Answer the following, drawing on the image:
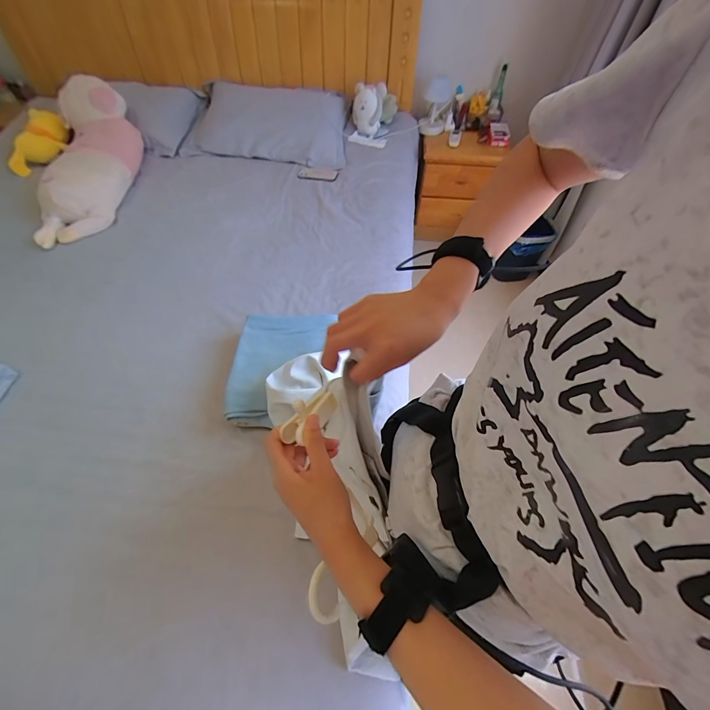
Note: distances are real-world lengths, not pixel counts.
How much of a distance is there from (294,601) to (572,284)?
24.98 inches

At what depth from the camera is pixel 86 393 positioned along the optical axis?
2.593 feet

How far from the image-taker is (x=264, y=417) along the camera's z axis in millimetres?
743

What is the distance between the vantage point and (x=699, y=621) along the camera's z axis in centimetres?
12.2

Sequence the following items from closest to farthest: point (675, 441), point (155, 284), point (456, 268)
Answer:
point (675, 441)
point (456, 268)
point (155, 284)

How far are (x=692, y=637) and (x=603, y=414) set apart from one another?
0.084 meters

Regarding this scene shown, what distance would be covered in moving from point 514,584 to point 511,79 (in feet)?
6.318

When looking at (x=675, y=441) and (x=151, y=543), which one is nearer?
(x=675, y=441)

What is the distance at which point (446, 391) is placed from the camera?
382mm

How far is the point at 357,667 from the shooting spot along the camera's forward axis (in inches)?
20.43

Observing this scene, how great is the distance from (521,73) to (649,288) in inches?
74.20

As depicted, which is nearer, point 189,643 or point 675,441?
point 675,441

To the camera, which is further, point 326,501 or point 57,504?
point 57,504

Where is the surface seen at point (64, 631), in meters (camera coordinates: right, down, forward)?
(-0.484, 0.461, 0.558)

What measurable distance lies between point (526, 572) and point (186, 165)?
1645mm

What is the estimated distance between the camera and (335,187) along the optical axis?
1336 mm

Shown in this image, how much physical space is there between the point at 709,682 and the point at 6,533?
964 mm

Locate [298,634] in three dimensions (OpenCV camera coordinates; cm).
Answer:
(-9.1, 45.4, 54.2)

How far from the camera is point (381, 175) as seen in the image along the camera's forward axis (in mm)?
1405

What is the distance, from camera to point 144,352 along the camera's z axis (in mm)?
854

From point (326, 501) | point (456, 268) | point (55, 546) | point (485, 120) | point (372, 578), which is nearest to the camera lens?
point (372, 578)

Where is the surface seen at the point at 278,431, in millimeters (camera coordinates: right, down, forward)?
(-73, 73, 320)

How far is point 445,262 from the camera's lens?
0.330 meters
